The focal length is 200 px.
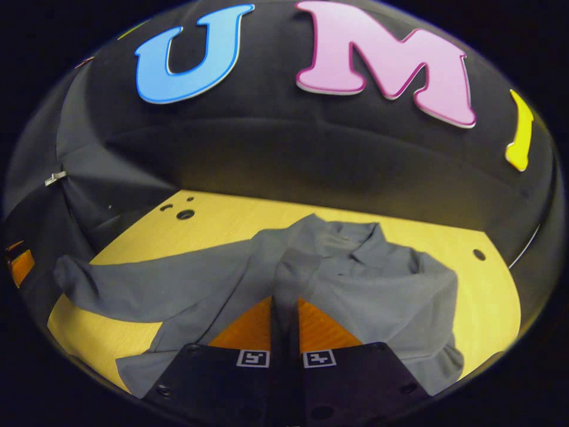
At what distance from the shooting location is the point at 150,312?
200 millimetres

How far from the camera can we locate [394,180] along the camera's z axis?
1.220 feet

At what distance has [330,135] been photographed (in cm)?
32.8

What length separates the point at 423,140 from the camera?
0.900ft

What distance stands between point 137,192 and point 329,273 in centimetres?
63.6

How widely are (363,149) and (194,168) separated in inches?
16.75

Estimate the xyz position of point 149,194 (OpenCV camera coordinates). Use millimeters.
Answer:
(-456, -76, 524)

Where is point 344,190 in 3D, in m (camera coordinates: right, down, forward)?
(0.142, -0.062, 0.434)

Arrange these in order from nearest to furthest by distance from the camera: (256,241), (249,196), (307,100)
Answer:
(307,100) < (256,241) < (249,196)

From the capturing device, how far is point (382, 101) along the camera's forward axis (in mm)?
243

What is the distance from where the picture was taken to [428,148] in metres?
0.28

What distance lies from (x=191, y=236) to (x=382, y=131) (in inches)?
18.27

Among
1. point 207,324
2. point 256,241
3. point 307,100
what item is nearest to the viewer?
point 207,324

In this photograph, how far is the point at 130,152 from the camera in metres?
0.42

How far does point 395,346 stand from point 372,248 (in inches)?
9.07

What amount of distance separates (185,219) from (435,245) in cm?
65.1

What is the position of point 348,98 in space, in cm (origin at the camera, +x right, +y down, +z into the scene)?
(11.0, -22.5, 25.9)

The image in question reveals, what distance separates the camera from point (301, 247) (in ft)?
1.16

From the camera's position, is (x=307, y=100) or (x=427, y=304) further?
(x=307, y=100)

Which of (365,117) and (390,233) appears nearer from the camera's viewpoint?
(365,117)

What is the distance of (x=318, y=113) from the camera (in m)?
0.30

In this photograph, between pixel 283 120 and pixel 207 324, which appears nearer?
pixel 207 324

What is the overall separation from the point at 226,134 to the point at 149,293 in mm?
383
